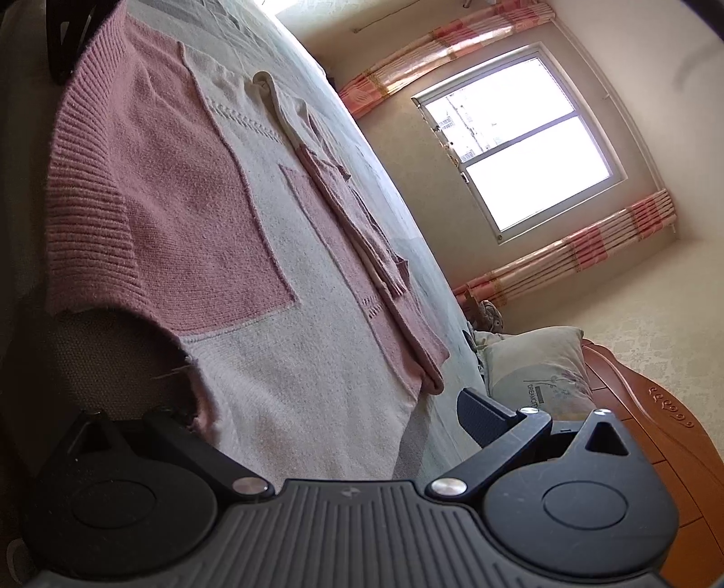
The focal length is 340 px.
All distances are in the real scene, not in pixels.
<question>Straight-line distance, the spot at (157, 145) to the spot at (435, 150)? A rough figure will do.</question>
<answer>267 cm</answer>
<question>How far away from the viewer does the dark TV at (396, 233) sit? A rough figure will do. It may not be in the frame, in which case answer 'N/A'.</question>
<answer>N/A</answer>
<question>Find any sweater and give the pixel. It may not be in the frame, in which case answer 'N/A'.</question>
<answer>(217, 212)</answer>
